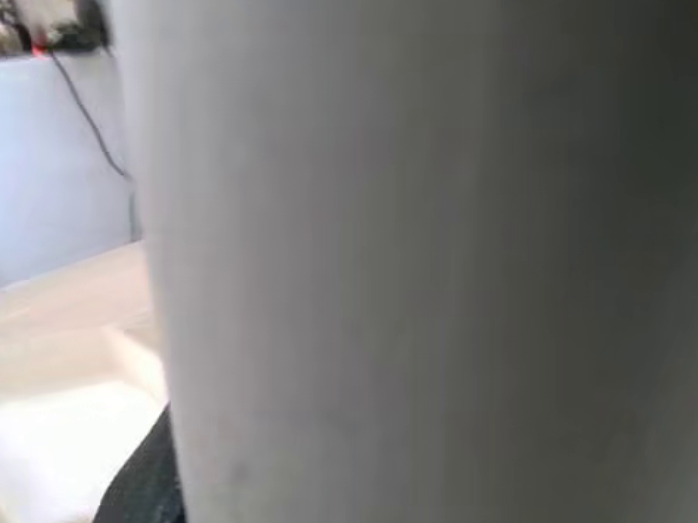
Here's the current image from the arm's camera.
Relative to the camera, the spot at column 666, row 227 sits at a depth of 0.047 m.
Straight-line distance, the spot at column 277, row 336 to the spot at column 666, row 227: 0.032 m.
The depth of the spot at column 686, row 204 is 0.047 m.
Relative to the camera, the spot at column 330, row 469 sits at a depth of 0.055 m.
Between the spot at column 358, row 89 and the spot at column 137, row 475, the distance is 0.050 m.
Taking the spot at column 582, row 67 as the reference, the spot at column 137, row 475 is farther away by 0.023 m.
